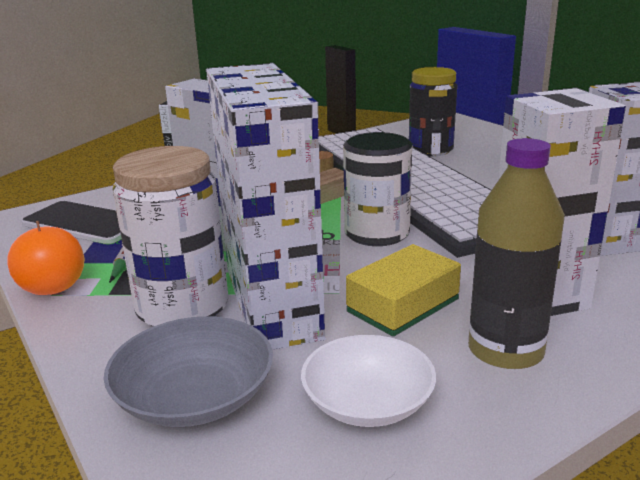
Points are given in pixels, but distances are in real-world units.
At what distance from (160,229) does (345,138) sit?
545mm

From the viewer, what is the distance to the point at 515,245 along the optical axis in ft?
1.54

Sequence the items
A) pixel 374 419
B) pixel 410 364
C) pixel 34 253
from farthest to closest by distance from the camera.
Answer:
1. pixel 34 253
2. pixel 410 364
3. pixel 374 419

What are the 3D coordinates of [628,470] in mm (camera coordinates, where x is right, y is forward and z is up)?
(669, 1418, -500)

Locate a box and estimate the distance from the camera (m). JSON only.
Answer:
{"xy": [270, 199], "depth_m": 0.491}

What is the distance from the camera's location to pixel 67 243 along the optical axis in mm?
626

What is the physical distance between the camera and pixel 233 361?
1.715ft

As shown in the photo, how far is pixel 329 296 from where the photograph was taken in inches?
24.63

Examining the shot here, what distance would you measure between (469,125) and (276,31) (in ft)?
11.15

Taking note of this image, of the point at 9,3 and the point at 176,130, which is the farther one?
the point at 9,3

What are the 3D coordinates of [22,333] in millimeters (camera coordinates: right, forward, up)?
(-268, 589, -84)

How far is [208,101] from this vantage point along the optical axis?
0.65 m

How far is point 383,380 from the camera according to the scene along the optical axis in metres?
0.50

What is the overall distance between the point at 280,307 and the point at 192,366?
8.5 centimetres

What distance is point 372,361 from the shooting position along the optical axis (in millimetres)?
512

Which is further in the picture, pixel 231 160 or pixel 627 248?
pixel 627 248

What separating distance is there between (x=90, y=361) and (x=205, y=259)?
0.13 meters

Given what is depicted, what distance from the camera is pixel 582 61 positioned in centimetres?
357.8
